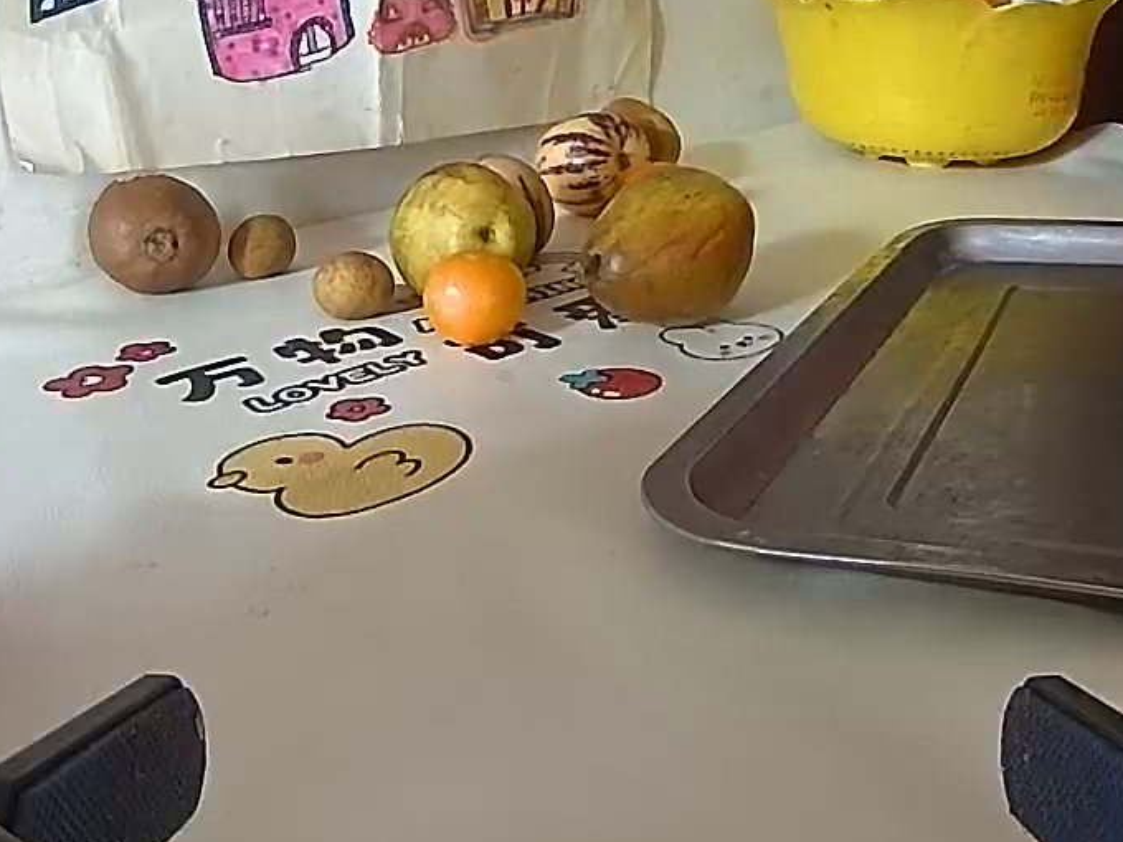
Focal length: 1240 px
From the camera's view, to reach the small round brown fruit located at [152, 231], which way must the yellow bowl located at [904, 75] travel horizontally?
Left

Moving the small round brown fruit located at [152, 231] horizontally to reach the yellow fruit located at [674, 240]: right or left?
Right

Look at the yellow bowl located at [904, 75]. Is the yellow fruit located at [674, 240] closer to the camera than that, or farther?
Closer

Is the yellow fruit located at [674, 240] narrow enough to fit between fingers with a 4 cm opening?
No

